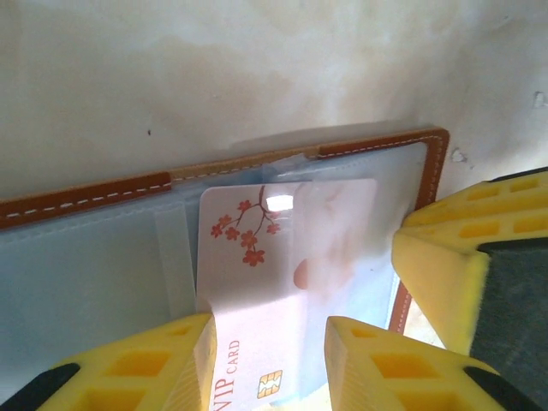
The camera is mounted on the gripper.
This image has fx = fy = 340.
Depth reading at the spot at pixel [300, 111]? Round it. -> 9 cm
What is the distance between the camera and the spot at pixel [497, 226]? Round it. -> 9 cm
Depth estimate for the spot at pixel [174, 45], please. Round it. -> 7 cm
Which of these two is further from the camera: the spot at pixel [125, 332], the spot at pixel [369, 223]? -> the spot at pixel [369, 223]
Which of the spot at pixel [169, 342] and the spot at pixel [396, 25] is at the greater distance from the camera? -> the spot at pixel [396, 25]
